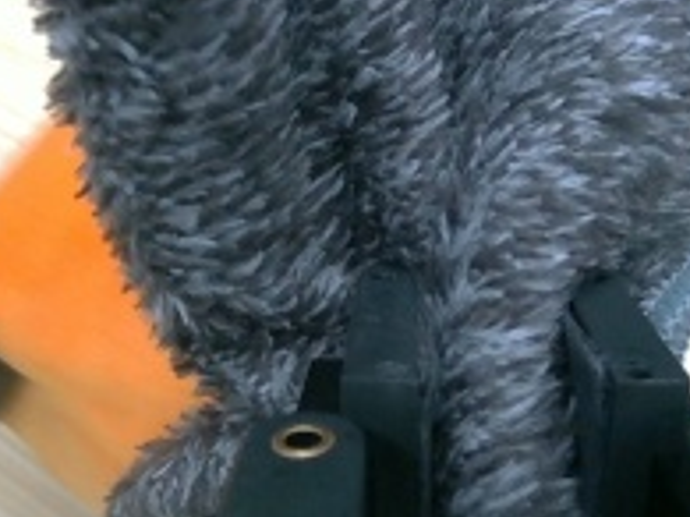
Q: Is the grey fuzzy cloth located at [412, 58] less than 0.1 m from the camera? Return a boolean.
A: True
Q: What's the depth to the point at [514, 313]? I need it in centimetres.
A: ~8.6 cm.
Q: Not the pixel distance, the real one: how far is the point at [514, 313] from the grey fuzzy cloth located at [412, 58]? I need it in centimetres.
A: ~3.1 cm.
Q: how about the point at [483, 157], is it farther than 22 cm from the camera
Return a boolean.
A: False
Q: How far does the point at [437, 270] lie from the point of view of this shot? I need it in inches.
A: ~3.6 in.
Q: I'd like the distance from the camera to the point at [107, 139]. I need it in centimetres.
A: ~8.1 cm.
